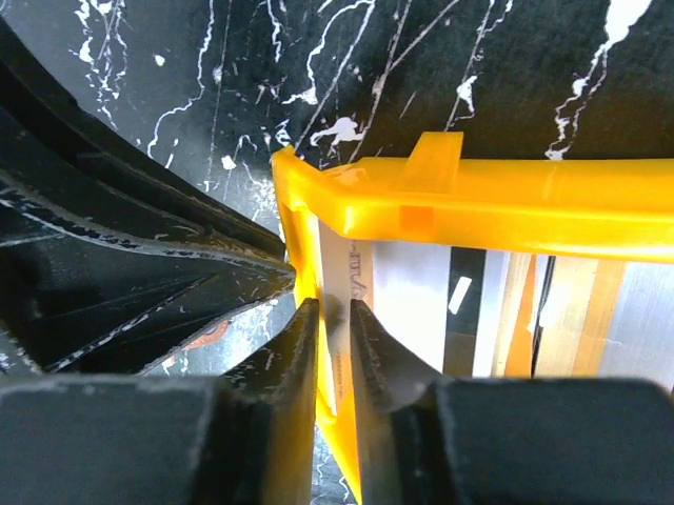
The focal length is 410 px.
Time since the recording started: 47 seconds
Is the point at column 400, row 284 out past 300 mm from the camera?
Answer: No.
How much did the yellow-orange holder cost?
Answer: I can't tell from the photo.
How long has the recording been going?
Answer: 47 seconds.
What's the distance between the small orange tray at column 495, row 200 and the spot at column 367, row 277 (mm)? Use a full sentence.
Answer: The spot at column 367, row 277 lies at a distance from the small orange tray at column 495, row 200 of about 79 mm.
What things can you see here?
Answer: A black gripper, a yellow-orange holder, a row of thin flat items, a black plastic object and a black surface with white veins.
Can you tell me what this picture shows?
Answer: A dark gripper is closing on a thin, pale item at the end of a row of flat items in a yellow-orange holder, on a black surface with white veins.
